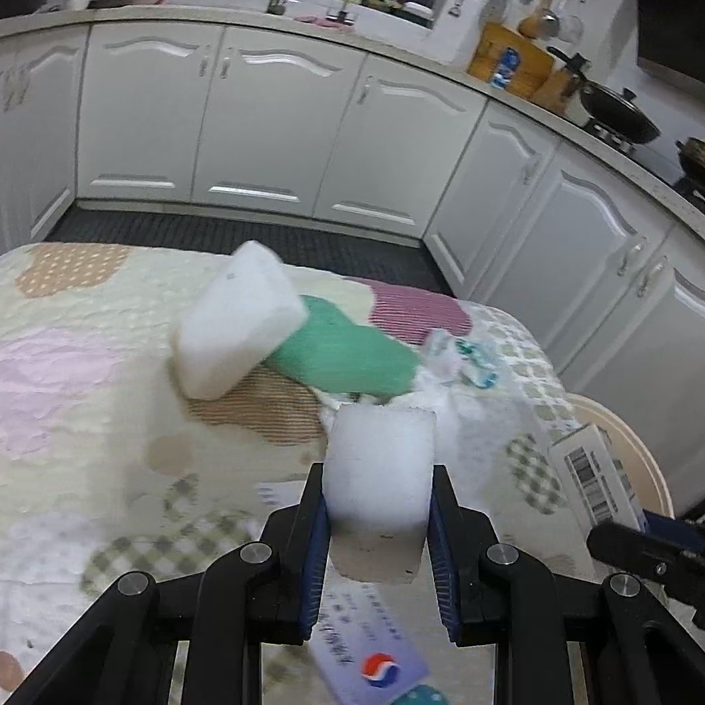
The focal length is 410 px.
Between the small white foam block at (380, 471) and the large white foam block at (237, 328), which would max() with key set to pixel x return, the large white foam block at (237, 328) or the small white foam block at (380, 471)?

the small white foam block

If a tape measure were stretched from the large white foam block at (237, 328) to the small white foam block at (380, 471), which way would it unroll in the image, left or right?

right

